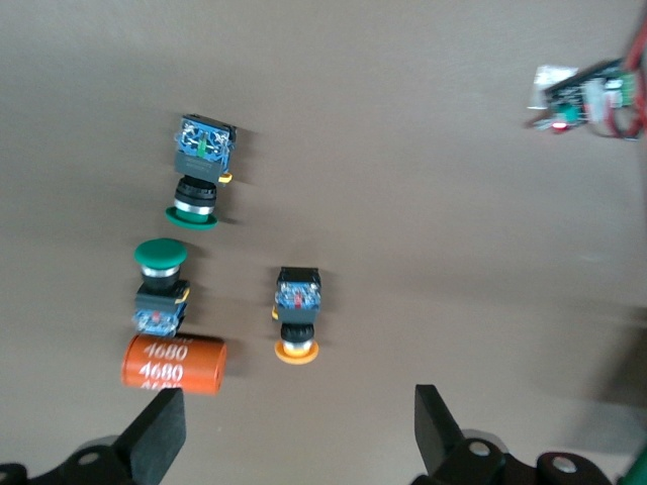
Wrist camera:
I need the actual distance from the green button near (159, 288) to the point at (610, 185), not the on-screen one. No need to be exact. Roughly 37 centimetres.
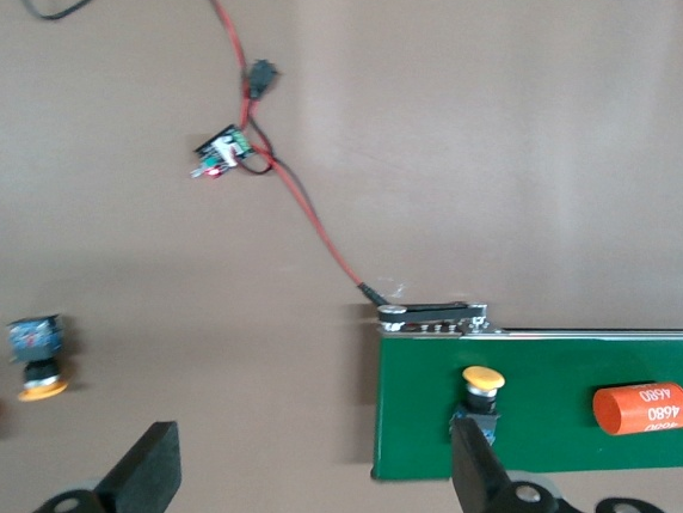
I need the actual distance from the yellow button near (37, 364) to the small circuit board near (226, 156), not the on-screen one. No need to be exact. Roughly 28 centimetres.
